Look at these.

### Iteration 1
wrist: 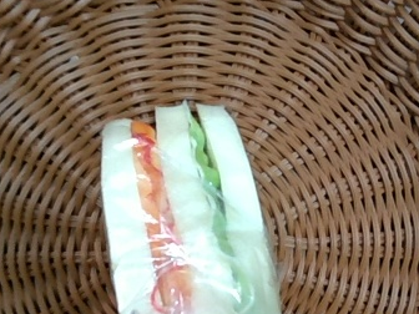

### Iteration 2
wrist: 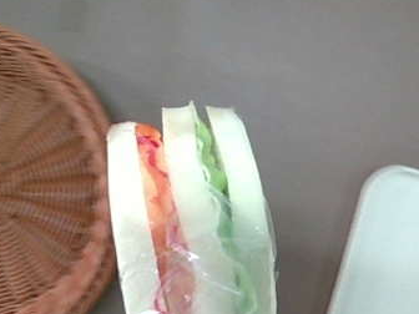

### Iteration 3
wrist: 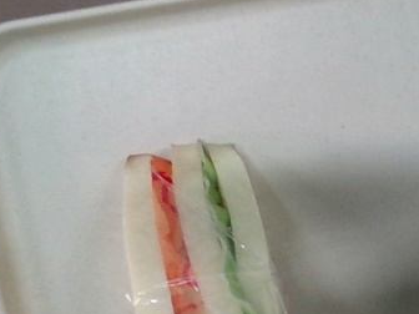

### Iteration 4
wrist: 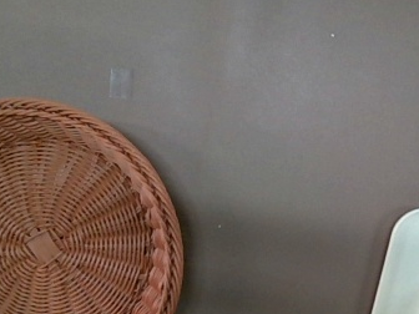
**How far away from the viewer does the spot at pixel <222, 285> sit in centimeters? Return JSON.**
{"answer_cm": 50.1}

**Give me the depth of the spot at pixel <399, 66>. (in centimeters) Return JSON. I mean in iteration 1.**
{"answer_cm": 20.1}

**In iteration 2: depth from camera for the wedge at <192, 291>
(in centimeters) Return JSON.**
{"answer_cm": 13.1}

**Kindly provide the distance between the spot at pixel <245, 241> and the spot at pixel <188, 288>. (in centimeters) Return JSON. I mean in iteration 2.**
{"answer_cm": 2.3}

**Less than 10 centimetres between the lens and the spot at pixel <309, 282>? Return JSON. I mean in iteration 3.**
{"answer": false}

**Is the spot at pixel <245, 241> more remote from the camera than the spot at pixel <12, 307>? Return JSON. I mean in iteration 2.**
{"answer": false}

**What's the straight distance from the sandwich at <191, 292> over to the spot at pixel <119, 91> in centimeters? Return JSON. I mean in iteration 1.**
{"answer_cm": 11.4}

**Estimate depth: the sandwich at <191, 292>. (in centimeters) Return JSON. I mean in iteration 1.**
{"answer_cm": 11.9}

